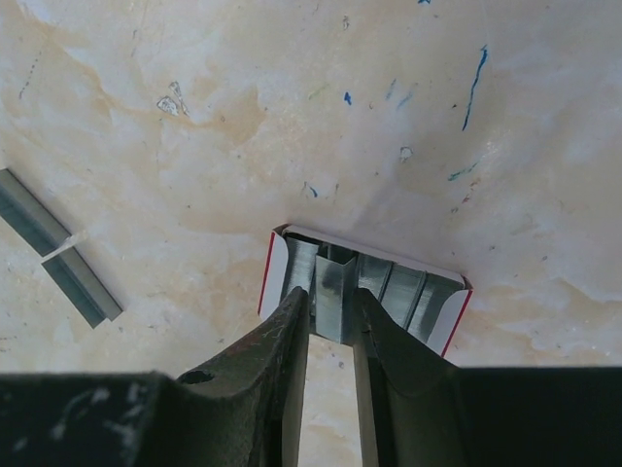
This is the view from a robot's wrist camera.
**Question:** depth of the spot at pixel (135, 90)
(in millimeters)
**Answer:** Its depth is about 152 millimeters.

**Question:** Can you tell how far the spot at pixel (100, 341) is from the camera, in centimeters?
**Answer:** Looks like 20.9 centimeters.

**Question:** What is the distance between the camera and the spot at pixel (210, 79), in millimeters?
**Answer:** Roughly 144 millimeters.

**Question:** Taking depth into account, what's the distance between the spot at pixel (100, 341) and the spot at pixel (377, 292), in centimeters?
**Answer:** Straight line: 14.2 centimeters.

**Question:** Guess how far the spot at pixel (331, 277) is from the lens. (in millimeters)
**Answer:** 150 millimeters, roughly.

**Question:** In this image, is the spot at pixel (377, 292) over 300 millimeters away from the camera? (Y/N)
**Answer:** N

